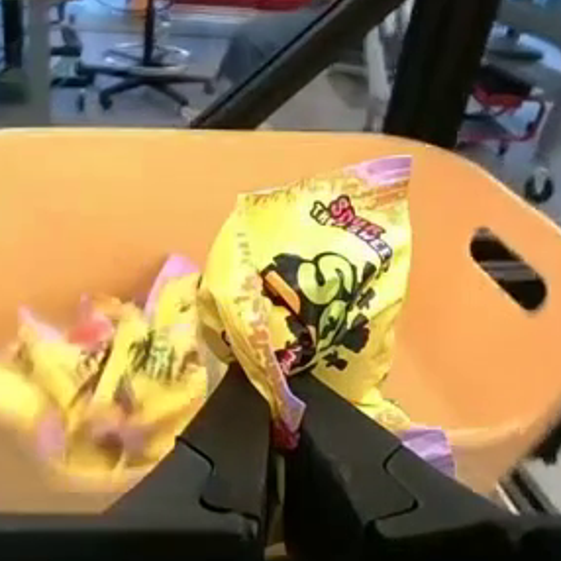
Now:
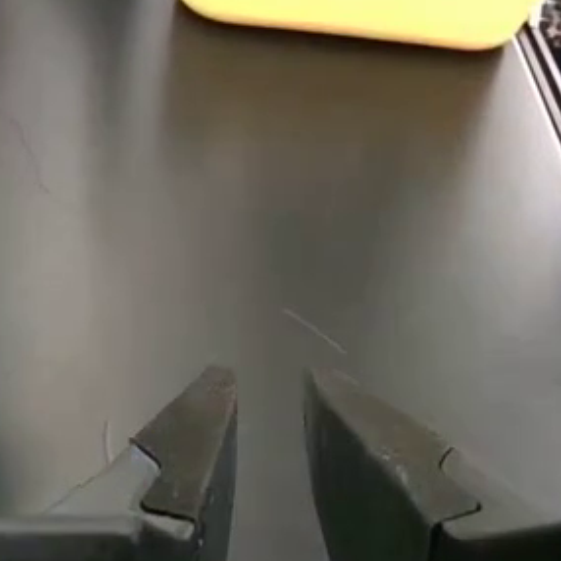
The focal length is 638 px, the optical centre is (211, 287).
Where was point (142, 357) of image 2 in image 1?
out of view
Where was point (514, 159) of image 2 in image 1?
out of view
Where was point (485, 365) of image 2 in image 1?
out of view
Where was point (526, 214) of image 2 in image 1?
out of view
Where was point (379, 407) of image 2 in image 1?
on the gripper
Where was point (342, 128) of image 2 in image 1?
out of view
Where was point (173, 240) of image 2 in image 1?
out of view
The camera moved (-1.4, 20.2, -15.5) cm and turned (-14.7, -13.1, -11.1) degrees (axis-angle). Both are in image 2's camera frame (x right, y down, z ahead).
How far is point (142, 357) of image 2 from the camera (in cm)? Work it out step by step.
Same point in image 1: out of view, so can't triangulate
Estimated depth ~ 26.6 cm
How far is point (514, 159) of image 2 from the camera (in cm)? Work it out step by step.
Same point in image 1: out of view, so can't triangulate
Estimated depth ~ 37.1 cm
